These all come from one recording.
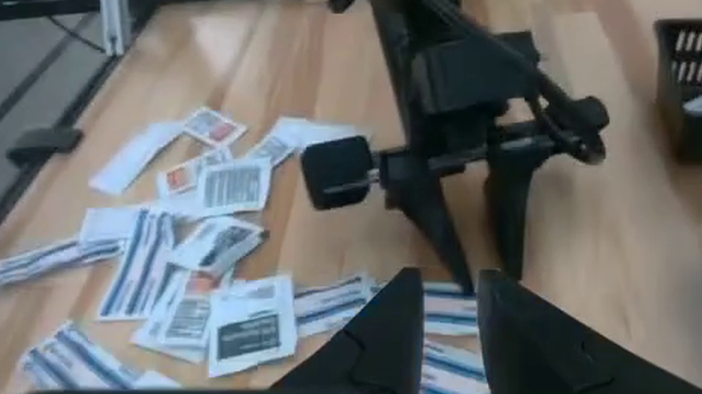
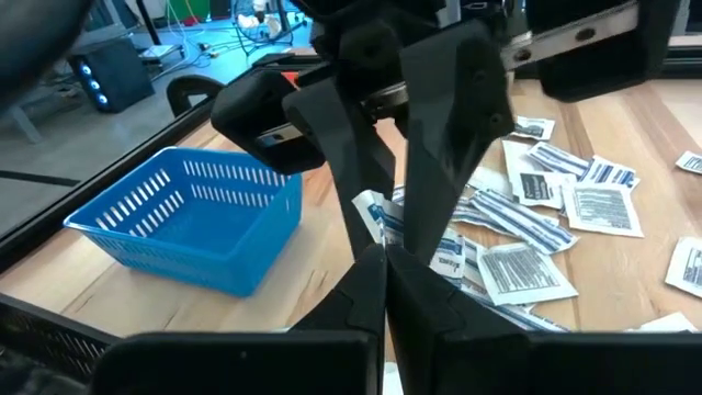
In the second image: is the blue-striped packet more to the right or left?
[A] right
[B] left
A

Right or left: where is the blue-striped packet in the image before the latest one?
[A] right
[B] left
B

